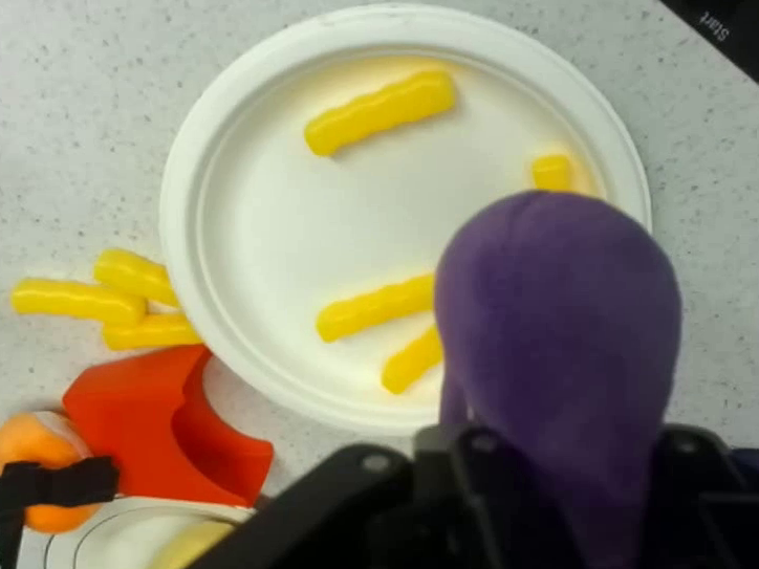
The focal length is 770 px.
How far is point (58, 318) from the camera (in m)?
0.330
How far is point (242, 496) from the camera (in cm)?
33.6
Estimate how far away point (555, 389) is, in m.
0.127
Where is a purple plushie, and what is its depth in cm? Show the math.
Position in the image: (558, 300)
Opposite edges: (445, 359), (667, 400)
Size in pixels = sqrt((667 - 445)^2 + (400 - 359)^2) = 226 px
Actual size ≈ 3.9 cm
Depth = focal length * actual size / size in pixels = 770 * 3.9 / 226 = 13.3 cm
